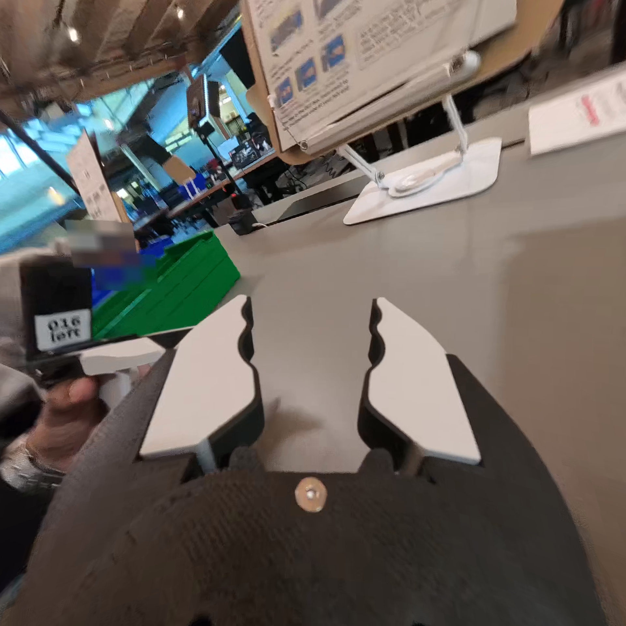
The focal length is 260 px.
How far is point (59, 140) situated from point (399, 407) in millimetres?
6936

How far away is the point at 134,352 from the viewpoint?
163mm

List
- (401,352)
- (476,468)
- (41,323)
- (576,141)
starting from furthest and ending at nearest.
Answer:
(576,141) → (41,323) → (401,352) → (476,468)

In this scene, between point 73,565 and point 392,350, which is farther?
point 392,350

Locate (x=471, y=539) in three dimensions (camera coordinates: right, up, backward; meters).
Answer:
(0.027, -0.039, -0.045)

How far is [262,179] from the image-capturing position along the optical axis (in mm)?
2266

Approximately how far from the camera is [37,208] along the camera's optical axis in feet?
14.76

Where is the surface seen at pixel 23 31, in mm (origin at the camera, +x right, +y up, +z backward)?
(-3760, 3663, -3413)

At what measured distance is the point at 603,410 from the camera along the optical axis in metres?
0.14

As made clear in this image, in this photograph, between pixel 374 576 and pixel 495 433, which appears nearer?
pixel 374 576

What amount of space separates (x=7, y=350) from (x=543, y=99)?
111.7 centimetres

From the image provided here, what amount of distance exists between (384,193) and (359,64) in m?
0.20

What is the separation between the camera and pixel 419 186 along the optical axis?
40.6 cm

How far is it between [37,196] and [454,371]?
22.290 ft

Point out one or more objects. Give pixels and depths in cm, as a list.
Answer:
- small black box (242, 222): 71.0 cm
- printed board (372, 67): 28.9 cm
- white stand (430, 183): 39.9 cm
- white card (575, 125): 33.1 cm

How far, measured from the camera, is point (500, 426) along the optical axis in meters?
0.07

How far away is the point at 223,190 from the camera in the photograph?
246.3 cm

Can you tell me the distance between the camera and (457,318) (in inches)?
8.67
